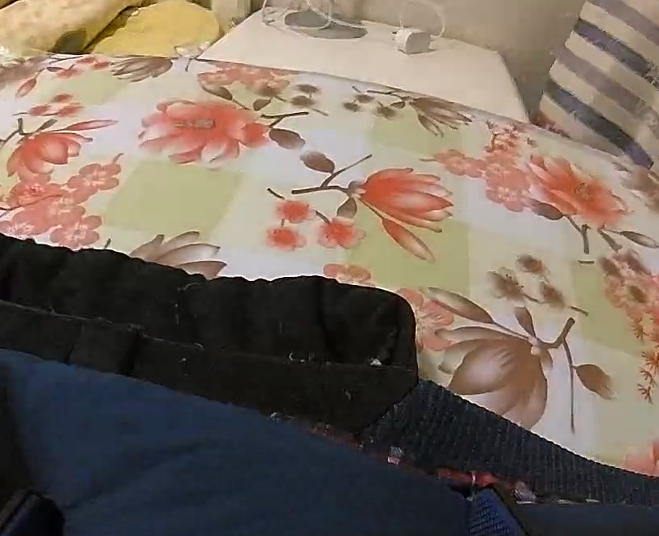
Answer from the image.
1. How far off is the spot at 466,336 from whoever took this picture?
about 19.7 cm
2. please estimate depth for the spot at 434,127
about 32.1 cm
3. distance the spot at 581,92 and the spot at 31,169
about 74.6 cm
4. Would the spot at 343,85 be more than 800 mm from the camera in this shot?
no
